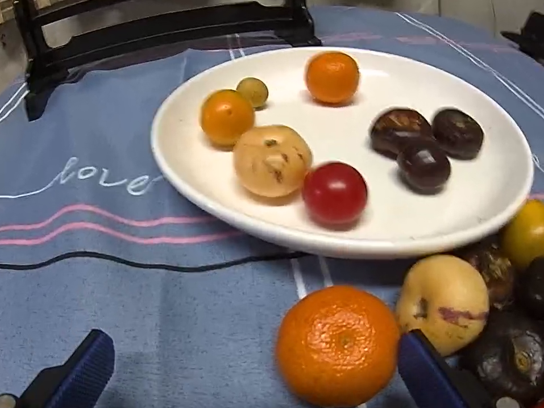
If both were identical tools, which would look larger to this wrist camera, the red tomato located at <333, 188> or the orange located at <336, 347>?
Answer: the orange
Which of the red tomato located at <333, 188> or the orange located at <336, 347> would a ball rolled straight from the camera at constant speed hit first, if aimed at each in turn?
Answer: the orange
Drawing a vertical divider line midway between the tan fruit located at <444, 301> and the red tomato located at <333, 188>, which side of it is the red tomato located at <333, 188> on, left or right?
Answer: left
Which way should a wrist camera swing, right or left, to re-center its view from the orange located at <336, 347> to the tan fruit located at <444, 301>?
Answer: right
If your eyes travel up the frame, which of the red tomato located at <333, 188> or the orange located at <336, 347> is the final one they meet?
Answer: the red tomato
